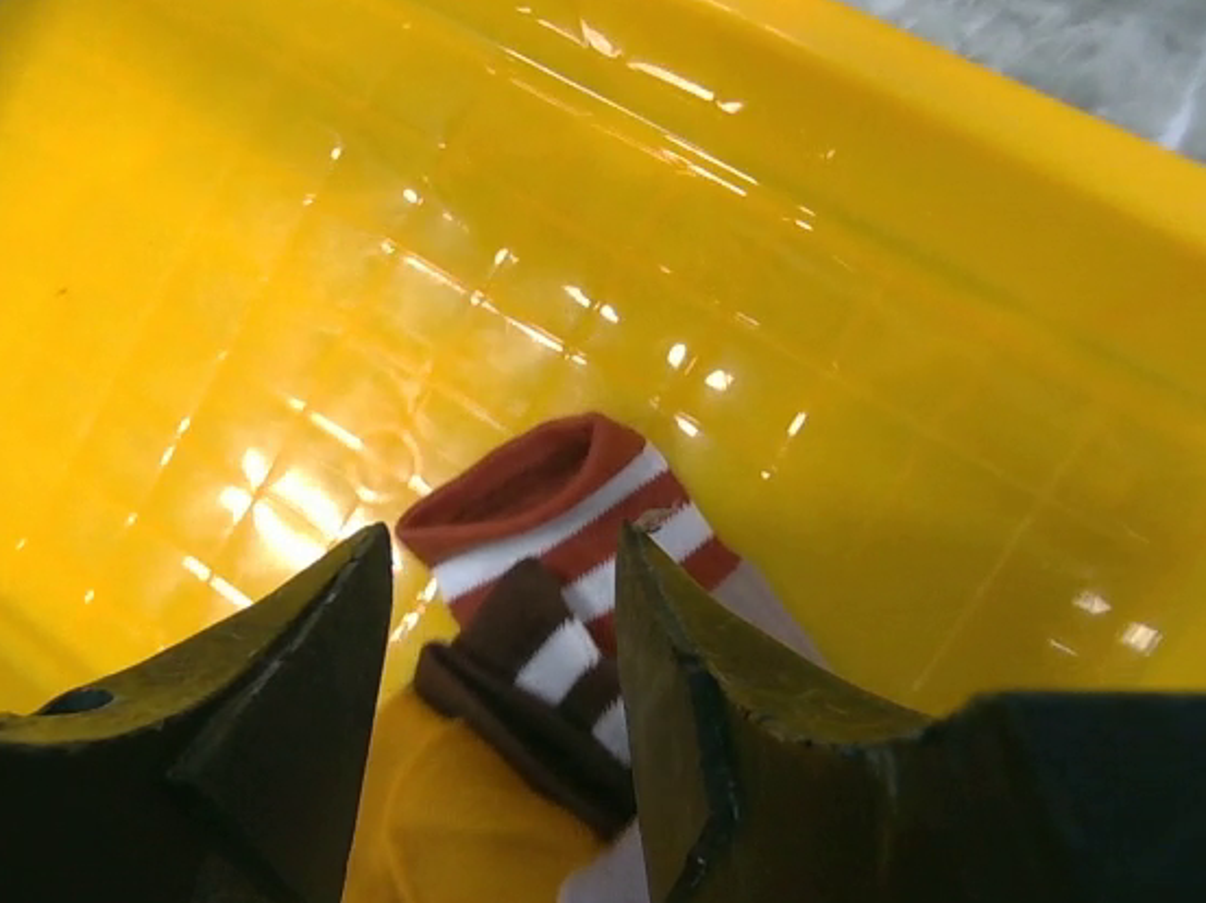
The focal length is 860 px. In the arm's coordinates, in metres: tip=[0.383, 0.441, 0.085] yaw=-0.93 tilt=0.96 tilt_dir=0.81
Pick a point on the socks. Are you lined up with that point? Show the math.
Socks: at (557, 496)
Where the gripper would land, going straight down: (560, 536)
Error right in the image ≈ -0.001 m
Error up in the image ≈ 0.009 m
Image right, in the arm's axes = (cos(yaw), sin(yaw)) = (cos(-0.93), sin(-0.93)) = (0.598, -0.802)
Image up, in the arm's axes = (-sin(yaw), cos(yaw)) = (0.802, 0.598)
Move = error right × image right + error up × image up = -0.001 × (0.598, -0.802) + 0.009 × (0.802, 0.598) = (0.007, 0.006) m
Goal = tip + move = (0.383, 0.441) + (0.007, 0.006) = (0.390, 0.447) m
Distance to move = √(0.007² + 0.006²) = 0.009 m
Lined up (within 0.02 m)? 0.009 < 0.02, so yes
